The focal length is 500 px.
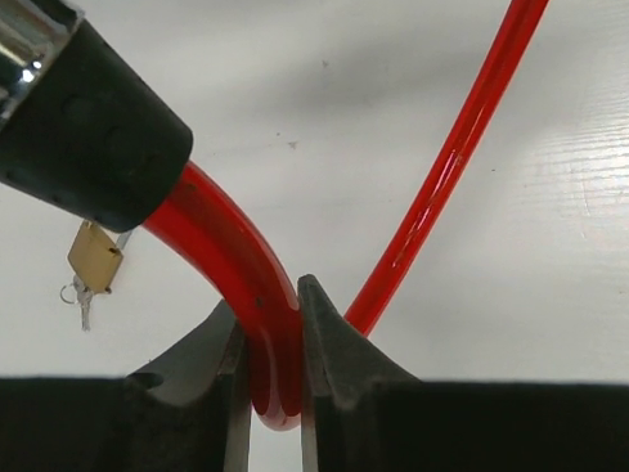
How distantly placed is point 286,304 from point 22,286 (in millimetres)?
542

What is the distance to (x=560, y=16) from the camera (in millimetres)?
283

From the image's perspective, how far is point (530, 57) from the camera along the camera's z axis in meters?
0.290

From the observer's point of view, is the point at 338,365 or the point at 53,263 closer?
the point at 338,365

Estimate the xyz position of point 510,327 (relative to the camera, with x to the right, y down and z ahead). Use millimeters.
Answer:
(114, 53, 299)

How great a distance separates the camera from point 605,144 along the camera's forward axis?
0.900 ft

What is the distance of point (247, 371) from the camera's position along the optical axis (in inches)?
3.96

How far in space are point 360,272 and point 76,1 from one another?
0.408 m

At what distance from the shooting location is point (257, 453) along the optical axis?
0.388 metres

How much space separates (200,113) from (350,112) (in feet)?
0.453

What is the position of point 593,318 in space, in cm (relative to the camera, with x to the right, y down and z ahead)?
(15.2, 4.5, 27.9)

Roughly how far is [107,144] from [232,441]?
0.048m

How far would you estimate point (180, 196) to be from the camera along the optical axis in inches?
3.00

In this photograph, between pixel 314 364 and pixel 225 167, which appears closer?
pixel 314 364

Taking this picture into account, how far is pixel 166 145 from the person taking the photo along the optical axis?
0.068m

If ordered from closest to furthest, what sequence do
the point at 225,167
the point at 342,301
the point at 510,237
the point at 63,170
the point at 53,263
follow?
the point at 63,170, the point at 510,237, the point at 342,301, the point at 225,167, the point at 53,263

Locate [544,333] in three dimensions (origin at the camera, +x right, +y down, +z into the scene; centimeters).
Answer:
(13.0, 5.5, 29.1)

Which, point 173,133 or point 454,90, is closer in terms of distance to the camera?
point 173,133

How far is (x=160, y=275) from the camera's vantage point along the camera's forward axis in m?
0.434

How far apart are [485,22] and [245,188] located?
202 millimetres

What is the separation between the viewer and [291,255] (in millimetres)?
370

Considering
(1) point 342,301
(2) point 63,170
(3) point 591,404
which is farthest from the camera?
(1) point 342,301

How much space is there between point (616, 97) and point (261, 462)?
13.42 inches
